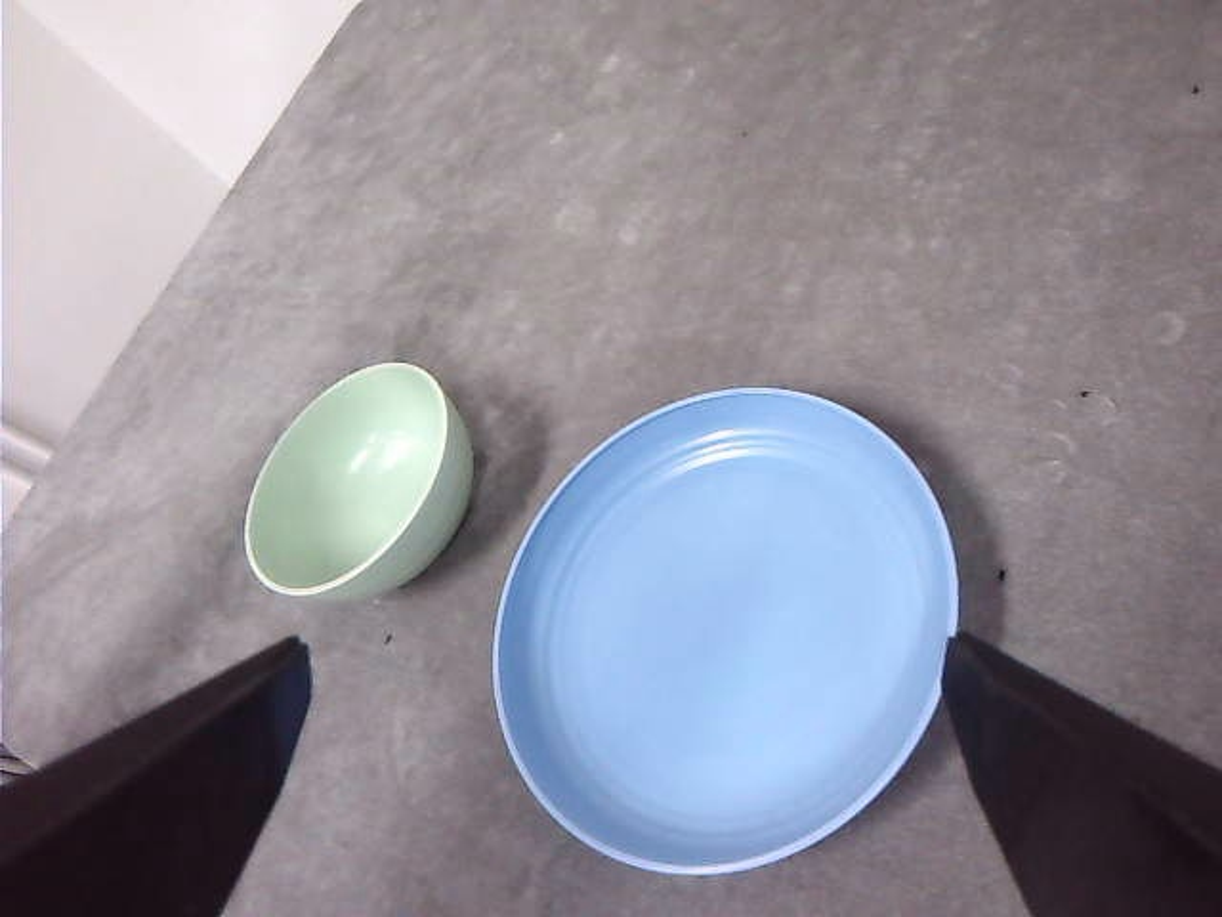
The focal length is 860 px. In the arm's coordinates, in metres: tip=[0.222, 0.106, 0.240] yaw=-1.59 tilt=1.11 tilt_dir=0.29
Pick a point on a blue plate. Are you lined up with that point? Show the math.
Blue plate: at (732, 597)
Spot straight below the gripper: (977, 914)
Offset right in the image: about -0.067 m
Offset up in the image: about 0.122 m
Image right, in the arm's axes = (cos(yaw), sin(yaw)) = (cos(-1.59), sin(-1.59)) = (-0.019, -1.000)
Image up, in the arm's axes = (-sin(yaw), cos(yaw)) = (1.000, -0.019)
Move = offset right * image right + offset up * image up = -0.067 * (-0.019, -1.000) + 0.122 * (1.000, -0.019) = (0.123, 0.065) m
New position = tip + move = (0.222, 0.106) + (0.123, 0.065) = (0.345, 0.171) m
Length of the move = sqrt(0.123^2 + 0.065^2) = 0.139 m
Lined up (within 0.02 m)? 0.139 >= 0.02, so no
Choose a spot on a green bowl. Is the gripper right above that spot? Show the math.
Green bowl: at (363, 488)
Spot straight below the gripper: (977, 914)
Offset right in the image: about -0.298 m
Offset up in the image: about 0.250 m
Image right, in the arm's axes = (cos(yaw), sin(yaw)) = (cos(-1.59), sin(-1.59)) = (-0.019, -1.000)
Image up, in the arm's axes = (-sin(yaw), cos(yaw)) = (1.000, -0.019)
Move = offset right * image right + offset up * image up = -0.298 * (-0.019, -1.000) + 0.250 * (1.000, -0.019) = (0.256, 0.293) m
New position = tip + move = (0.222, 0.106) + (0.256, 0.293) = (0.478, 0.399) m
Length of the move = sqrt(0.256^2 + 0.293^2) = 0.389 m
Lined up (within 0.02 m)? 0.389 >= 0.02, so no
